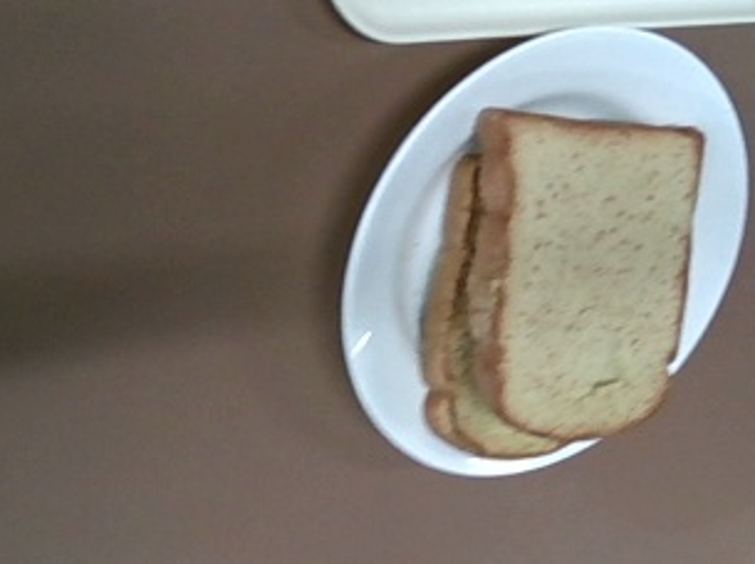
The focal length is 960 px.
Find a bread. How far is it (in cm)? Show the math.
Location: (585, 273)
Endpoints: (559, 439), (591, 122)
Apparent size = √((591 − 559)² + (439 − 122)²) = 319 px
True size ≈ 13.9 cm
Depth = focal length × true size ÷ apparent size = 960 × 13.9 ÷ 319 = 41.8 cm
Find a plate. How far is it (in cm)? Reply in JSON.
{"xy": [389, 288], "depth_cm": 42.7}
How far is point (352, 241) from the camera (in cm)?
42.3
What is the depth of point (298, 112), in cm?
38.5
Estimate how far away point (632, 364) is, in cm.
43.7
